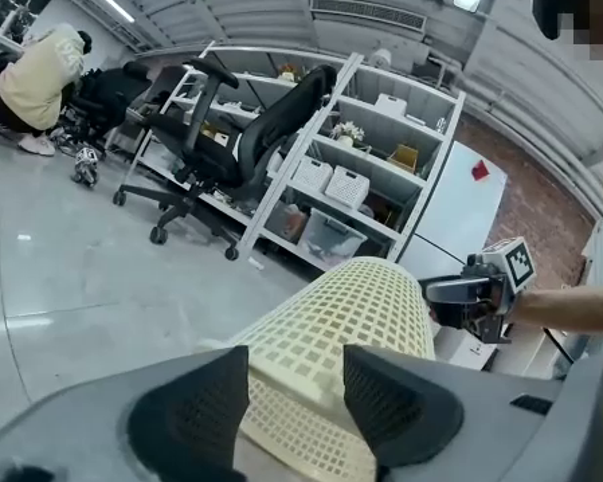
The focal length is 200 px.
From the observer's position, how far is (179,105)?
6.755 ft

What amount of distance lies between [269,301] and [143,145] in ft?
8.587

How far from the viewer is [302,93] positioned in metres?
0.784

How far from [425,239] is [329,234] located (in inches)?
26.83

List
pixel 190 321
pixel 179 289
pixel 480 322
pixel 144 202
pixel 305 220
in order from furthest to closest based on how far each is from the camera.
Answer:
1. pixel 305 220
2. pixel 144 202
3. pixel 179 289
4. pixel 190 321
5. pixel 480 322

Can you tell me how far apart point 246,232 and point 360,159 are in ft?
3.404

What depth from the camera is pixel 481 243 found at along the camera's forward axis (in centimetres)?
119.9

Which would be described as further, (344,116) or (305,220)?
(344,116)

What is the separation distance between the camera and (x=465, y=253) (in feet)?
4.022

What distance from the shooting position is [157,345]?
0.959 feet

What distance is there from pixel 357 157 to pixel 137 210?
1457 millimetres

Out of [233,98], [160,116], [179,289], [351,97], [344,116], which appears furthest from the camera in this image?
[233,98]

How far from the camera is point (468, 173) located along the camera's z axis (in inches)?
49.06

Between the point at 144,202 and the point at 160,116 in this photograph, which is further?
the point at 144,202

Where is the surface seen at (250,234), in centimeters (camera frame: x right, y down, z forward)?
(-39.5, -5.3, 153.7)

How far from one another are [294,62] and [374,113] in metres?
1.117

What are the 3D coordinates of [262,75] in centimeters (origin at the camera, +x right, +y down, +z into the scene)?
(-49.9, -217.3, 220.8)

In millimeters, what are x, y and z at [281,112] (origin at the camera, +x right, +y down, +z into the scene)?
(-86, -566, 801)

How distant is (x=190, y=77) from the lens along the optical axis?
2087 mm

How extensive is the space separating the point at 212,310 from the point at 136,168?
293.0cm

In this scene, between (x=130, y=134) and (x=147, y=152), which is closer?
(x=147, y=152)

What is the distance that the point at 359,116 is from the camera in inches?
62.06

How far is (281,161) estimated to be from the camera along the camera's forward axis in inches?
61.85
